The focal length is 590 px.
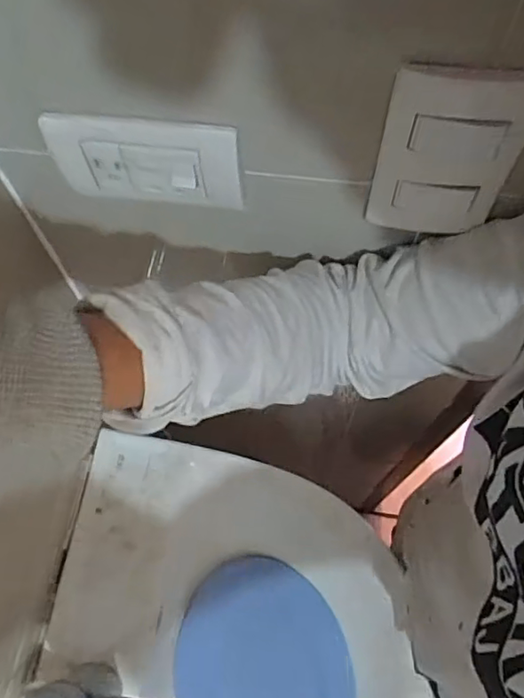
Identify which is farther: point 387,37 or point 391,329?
point 391,329

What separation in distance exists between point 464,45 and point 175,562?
0.559m

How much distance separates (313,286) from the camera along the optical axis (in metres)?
0.367

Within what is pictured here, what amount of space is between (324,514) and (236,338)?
37.3cm

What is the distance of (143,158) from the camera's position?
337 millimetres

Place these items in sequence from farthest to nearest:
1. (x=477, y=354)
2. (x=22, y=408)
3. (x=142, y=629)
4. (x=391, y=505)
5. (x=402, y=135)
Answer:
(x=391, y=505)
(x=142, y=629)
(x=477, y=354)
(x=402, y=135)
(x=22, y=408)

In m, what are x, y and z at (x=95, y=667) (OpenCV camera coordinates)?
(-0.156, 0.297, 0.551)

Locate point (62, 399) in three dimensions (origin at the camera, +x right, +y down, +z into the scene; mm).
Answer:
(-78, 20, 228)

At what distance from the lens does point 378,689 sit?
0.597 metres

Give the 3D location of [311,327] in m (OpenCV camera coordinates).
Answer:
(0.029, -0.013, 0.349)

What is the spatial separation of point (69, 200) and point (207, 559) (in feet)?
1.407

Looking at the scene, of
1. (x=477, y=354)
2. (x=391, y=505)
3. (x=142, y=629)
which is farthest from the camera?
(x=391, y=505)

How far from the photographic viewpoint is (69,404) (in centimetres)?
23.1

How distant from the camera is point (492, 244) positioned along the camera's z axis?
330 mm

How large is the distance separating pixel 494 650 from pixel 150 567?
0.362m

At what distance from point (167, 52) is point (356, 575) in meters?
0.543

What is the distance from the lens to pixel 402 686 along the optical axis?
22.88 inches

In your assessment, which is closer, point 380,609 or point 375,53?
point 375,53

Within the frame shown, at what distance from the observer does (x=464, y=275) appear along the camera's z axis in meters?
0.337

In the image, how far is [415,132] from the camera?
0.945 ft

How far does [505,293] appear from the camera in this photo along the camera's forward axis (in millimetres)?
317

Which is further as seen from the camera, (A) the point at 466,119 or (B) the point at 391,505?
(B) the point at 391,505

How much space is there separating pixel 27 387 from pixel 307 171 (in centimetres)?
20.5
